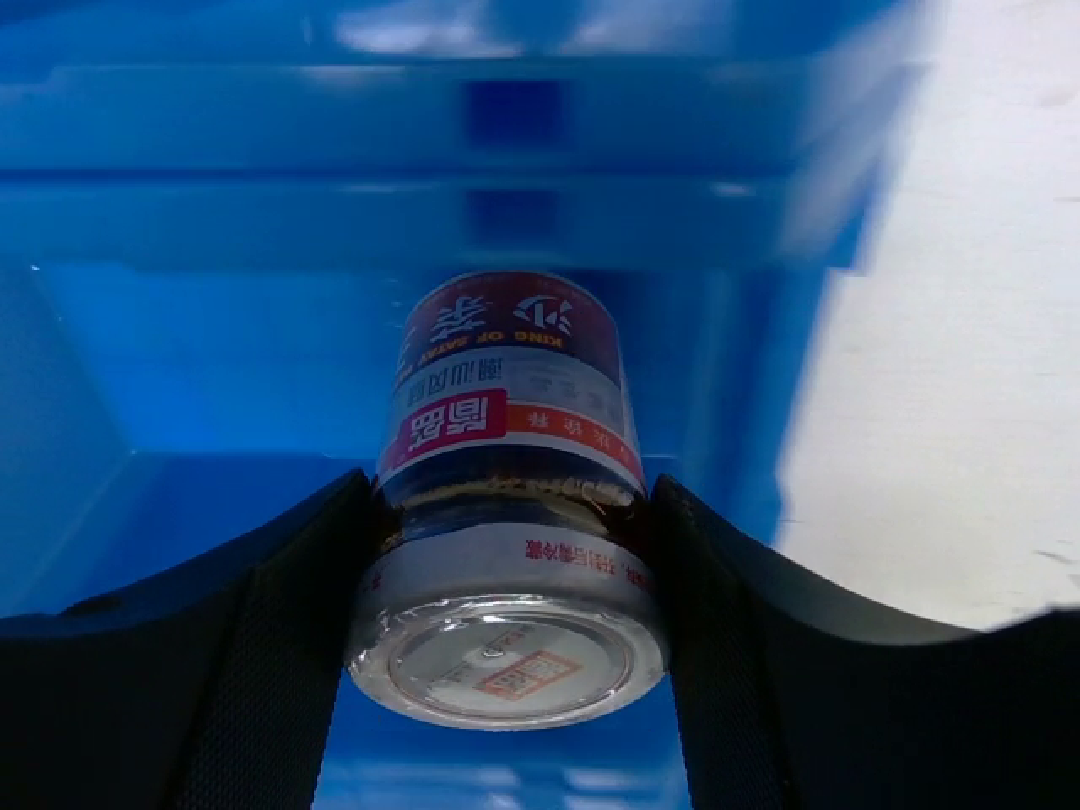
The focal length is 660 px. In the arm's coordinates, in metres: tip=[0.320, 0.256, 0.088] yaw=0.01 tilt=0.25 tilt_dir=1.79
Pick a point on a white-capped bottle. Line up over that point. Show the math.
White-capped bottle: pixel (507, 380)
Spot straight below the gripper: (512, 488)
Offset right in the picture ≈ -0.001 m
Offset up in the picture ≈ 0.031 m
Picture right, in the arm's axes = (cos(yaw), sin(yaw)) = (cos(0.01), sin(0.01)) = (1.000, 0.010)
Picture up, in the arm's axes = (-sin(yaw), cos(yaw)) = (-0.010, 1.000)
Move = offset right * picture right + offset up * picture up = -0.001 * (1.000, 0.010) + 0.031 * (-0.010, 1.000) = (-0.001, 0.031) m
New position = tip + move = (0.320, 0.256) + (-0.001, 0.031) = (0.319, 0.287) m
Length of the move = sqrt((-0.001)^2 + 0.031^2) = 0.031 m
Lined up before moving (within 0.02 m)? 0.031 >= 0.02, so no
